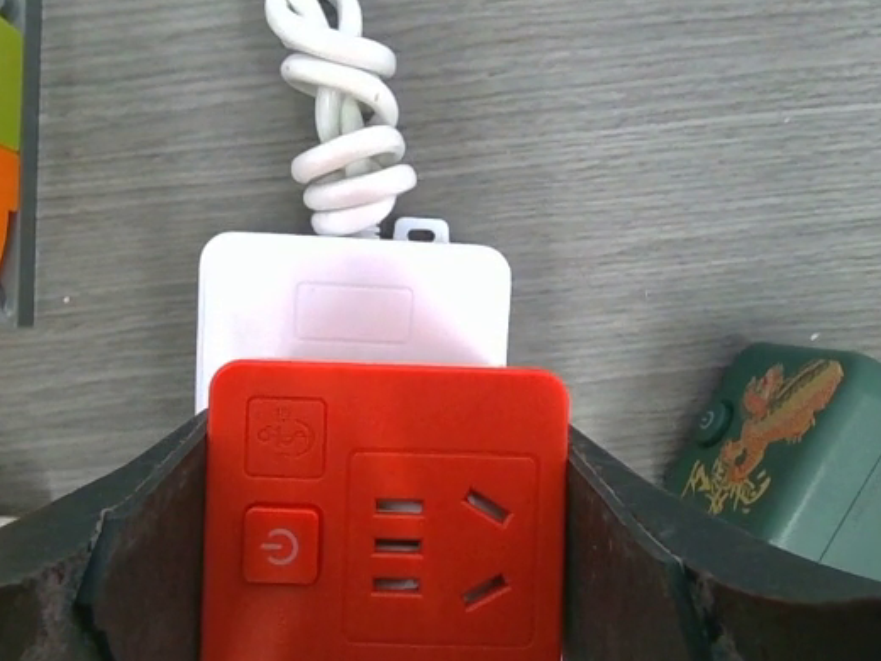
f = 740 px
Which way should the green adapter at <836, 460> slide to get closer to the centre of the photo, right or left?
left
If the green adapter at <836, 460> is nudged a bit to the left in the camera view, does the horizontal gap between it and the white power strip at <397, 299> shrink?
yes
